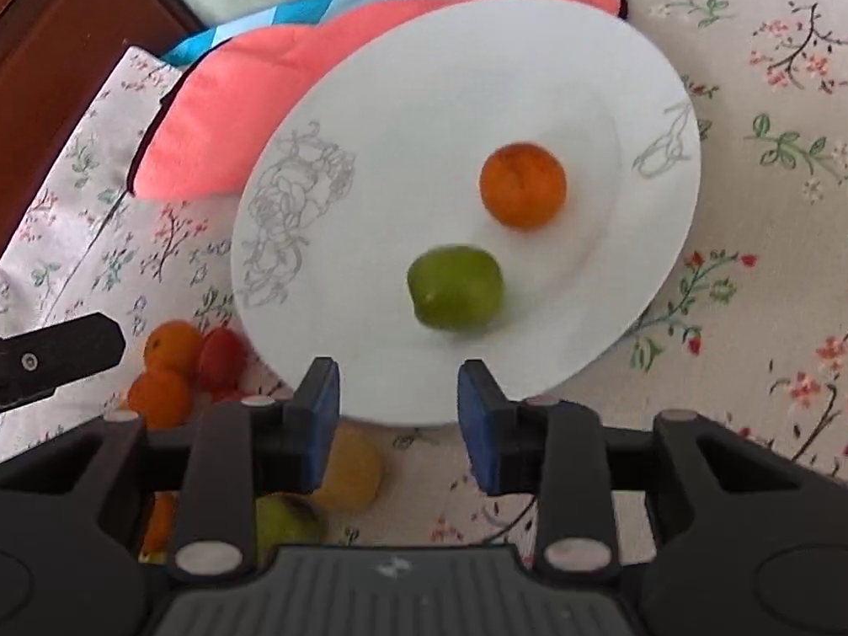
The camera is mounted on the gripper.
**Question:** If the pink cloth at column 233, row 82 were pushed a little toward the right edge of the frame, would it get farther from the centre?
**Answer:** No.

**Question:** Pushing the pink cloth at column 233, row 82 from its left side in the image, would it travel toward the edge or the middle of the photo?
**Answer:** The middle.

